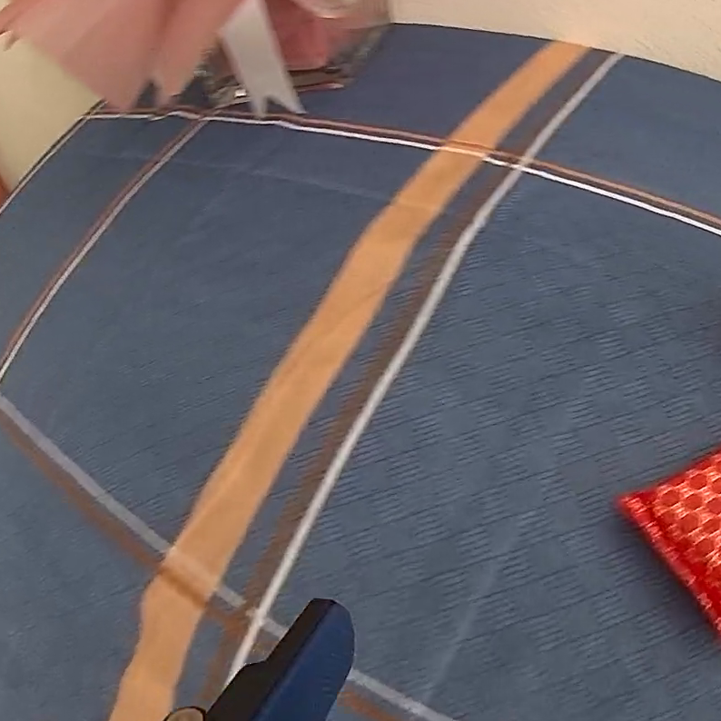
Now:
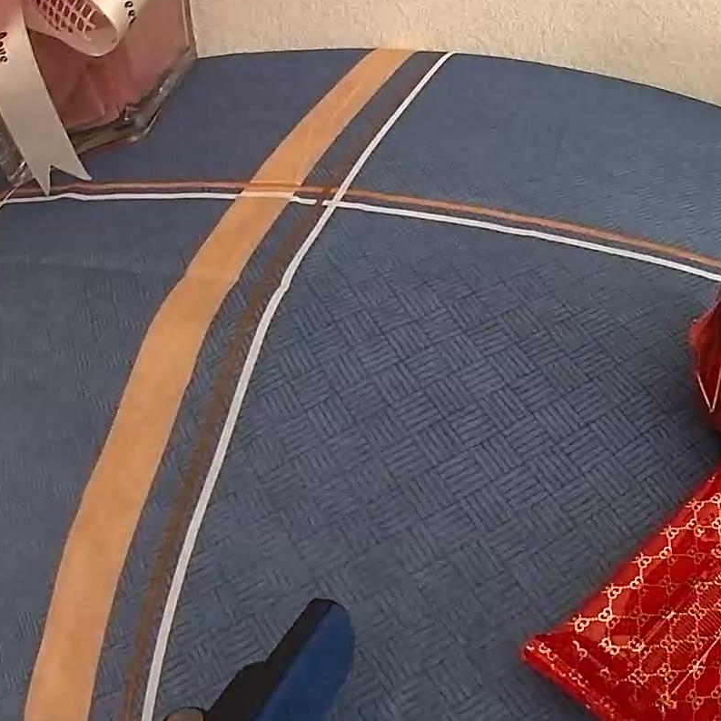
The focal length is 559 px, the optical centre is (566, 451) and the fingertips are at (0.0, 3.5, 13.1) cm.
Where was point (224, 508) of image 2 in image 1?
[415, 371]
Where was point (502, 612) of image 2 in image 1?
[610, 476]
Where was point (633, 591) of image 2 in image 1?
[704, 477]
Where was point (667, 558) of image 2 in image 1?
out of view
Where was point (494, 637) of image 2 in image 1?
[600, 491]
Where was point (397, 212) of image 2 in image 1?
[570, 183]
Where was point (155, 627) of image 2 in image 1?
[337, 448]
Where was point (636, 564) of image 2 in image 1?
[711, 460]
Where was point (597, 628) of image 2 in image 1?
[673, 496]
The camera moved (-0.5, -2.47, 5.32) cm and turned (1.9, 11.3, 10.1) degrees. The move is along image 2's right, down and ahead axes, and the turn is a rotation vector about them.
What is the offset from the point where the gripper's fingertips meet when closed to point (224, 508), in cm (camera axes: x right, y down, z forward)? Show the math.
Match in image 1: (415, 371)
Lens distortion: too large to triangulate
Estimated depth ~ 13.0 cm
Right of the camera ~ -9.2 cm
Down from the camera ~ 1.6 cm
Offset = (right, down, depth) - fingertips = (-9.2, 1.6, 13.0) - (0.0, 3.5, 13.1) = (-9.2, -1.9, -0.1) cm
Would closing now pinch that exact spot? no
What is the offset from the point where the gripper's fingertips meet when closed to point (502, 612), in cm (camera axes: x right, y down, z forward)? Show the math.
Match in image 1: (610, 476)
Lens distortion: small
Without the rotation = (610, 476) rotated by (-1.9, -11.3, -10.1) degrees = (505, 496)
Parallax in y = 496 - 612 = -116 px
Pixels from centre = 496 - 451 = 45 px
Depth = (focal length * move down - pixels from centre * move ahead) / parallax = (559 * (-2.47) - 45 * 5.32) / (-116) = (-1380.73 - 239.4) / (-116) = -1620.13 / (-116) = 14.0 cm
Right of the camera ~ -1.7 cm
Down from the camera ~ 4.2 cm
Offset = (right, down, depth) - fingertips = (-1.7, 4.2, 14.0) - (0.0, 3.5, 13.1) = (-1.7, 0.7, 0.9) cm
Would closing now pinch that exact spot? maybe
